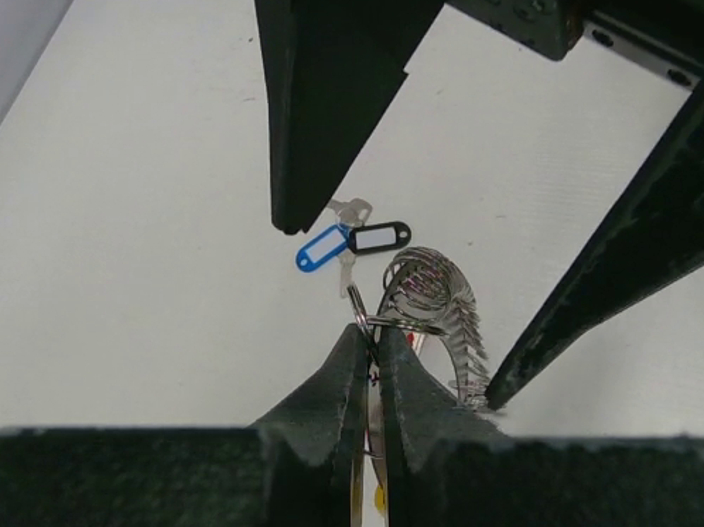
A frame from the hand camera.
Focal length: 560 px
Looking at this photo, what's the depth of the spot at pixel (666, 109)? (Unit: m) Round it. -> It's about 0.39 m away.
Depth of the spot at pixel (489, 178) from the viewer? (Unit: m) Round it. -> Depth: 0.41 m.
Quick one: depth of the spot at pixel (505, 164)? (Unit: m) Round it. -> Looks like 0.41 m.
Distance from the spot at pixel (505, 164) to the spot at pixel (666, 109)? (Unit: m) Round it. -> Just about 0.12 m.
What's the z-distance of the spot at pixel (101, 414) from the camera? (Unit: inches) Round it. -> Maybe 17 in.
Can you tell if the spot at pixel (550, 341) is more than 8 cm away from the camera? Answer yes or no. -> yes
